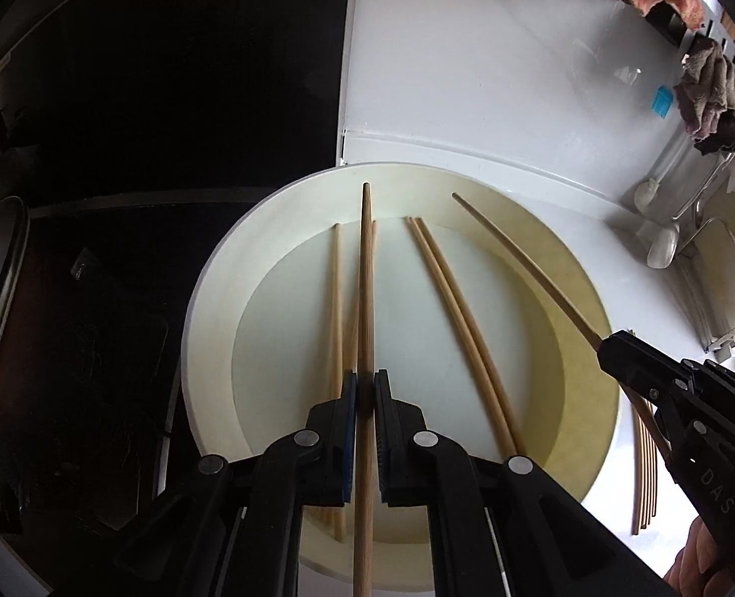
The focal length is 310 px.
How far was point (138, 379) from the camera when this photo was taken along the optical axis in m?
0.193

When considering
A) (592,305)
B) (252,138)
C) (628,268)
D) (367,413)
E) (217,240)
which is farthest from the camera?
(628,268)

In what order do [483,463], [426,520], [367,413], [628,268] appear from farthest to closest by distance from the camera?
1. [628,268]
2. [426,520]
3. [367,413]
4. [483,463]

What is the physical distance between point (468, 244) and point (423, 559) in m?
0.251

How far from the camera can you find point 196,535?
0.042 meters

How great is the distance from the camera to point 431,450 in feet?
0.238

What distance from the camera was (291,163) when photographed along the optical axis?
27.4cm

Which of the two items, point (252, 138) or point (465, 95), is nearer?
point (252, 138)

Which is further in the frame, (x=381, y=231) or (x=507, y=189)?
(x=507, y=189)

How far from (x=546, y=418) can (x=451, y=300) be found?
4.80 inches

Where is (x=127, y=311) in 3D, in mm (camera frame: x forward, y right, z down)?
(221, -222, 11)

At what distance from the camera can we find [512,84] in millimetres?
252

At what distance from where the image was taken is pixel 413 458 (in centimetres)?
7.4

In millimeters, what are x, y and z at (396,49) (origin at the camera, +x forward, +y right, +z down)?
(235, 30, -253)

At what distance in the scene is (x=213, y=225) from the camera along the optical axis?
28.3 cm

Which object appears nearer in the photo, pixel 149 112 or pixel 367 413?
pixel 367 413

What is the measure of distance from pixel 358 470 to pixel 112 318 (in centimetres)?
26.3

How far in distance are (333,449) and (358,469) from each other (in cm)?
4.2

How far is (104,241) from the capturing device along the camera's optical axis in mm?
261

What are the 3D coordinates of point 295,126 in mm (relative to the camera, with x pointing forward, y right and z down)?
(239, -64, -154)

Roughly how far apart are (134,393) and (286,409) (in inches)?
5.37

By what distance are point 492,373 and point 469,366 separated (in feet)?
0.060

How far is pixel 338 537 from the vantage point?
0.136 metres
